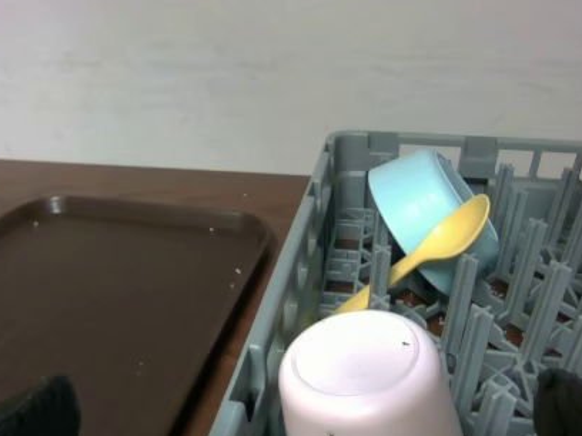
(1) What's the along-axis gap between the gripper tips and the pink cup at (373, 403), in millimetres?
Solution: The pink cup at (373, 403) is 37 mm ahead.
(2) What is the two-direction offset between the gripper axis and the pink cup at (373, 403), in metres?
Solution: It's 0.023 m to the right and 0.033 m down.
